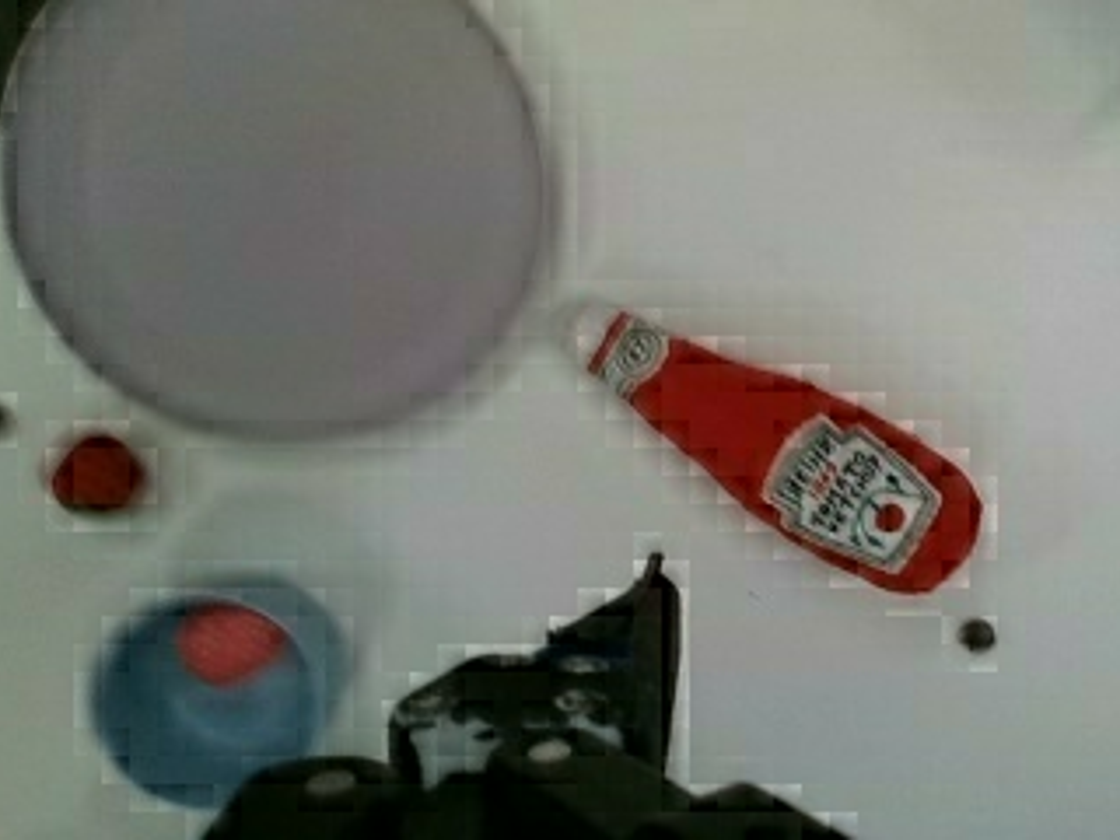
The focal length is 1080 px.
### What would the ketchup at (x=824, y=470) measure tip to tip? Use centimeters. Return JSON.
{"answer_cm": 21.0}

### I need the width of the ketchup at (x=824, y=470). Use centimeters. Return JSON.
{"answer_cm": 6.1}

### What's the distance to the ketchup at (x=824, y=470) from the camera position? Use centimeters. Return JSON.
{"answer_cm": 48.3}

